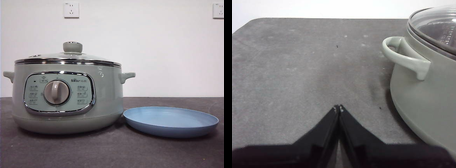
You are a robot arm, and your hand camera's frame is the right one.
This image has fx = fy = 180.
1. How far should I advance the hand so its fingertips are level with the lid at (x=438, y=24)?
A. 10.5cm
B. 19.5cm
B
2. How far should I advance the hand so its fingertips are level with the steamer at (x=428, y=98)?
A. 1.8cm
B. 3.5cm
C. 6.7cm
C
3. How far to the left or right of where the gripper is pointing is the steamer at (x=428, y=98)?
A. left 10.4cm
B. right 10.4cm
B
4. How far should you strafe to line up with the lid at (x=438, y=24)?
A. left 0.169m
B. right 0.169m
B
